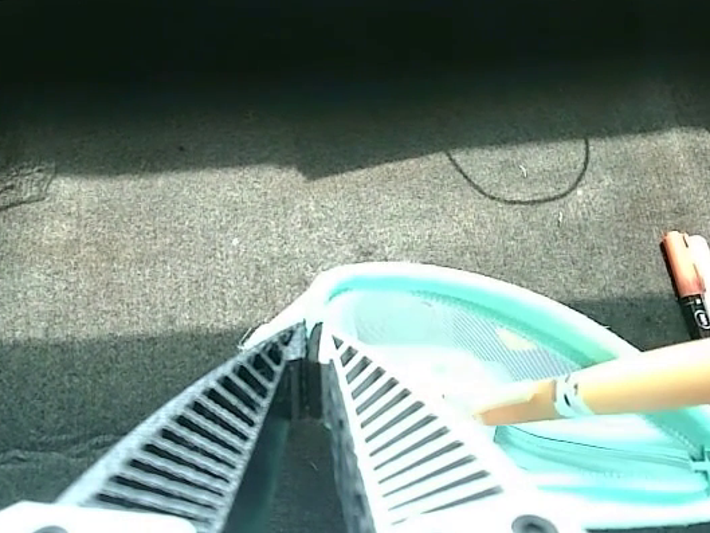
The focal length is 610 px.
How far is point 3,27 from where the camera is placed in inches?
11.74

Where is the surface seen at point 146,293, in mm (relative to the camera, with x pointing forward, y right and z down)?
(286, -97, 12)

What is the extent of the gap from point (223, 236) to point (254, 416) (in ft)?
0.64

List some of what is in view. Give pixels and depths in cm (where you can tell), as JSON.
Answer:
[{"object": "white pen", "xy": [707, 267], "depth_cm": 30.5}, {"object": "pouch", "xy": [474, 326]}, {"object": "orange marker", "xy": [689, 286], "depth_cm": 30.4}]

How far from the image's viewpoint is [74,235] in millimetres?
286

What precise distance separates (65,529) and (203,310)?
216 mm

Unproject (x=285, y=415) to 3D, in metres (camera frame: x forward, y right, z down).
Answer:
(0.125, -0.014, 0.030)

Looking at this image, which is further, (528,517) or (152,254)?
(152,254)

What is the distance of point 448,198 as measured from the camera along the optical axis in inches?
11.98

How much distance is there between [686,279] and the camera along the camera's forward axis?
0.30m

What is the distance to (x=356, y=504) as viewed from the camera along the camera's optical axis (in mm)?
96

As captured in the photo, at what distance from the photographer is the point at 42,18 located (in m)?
0.30

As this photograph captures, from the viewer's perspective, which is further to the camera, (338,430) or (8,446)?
(8,446)

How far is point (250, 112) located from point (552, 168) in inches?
6.13

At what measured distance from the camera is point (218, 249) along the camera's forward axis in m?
0.29

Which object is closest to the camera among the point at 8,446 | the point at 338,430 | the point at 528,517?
the point at 528,517

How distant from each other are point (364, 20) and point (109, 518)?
0.962 feet

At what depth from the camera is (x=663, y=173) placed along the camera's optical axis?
0.32 m
